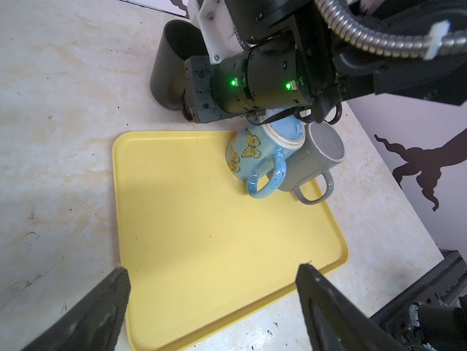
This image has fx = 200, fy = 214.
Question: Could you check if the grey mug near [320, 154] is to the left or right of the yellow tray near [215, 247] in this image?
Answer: right

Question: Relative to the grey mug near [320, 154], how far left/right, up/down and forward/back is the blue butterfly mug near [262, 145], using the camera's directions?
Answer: 0.089 m to the left / 0.011 m up / 0.008 m back

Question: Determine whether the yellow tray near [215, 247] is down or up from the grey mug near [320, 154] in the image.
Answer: down

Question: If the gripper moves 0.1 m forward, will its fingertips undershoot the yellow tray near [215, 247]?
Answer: yes

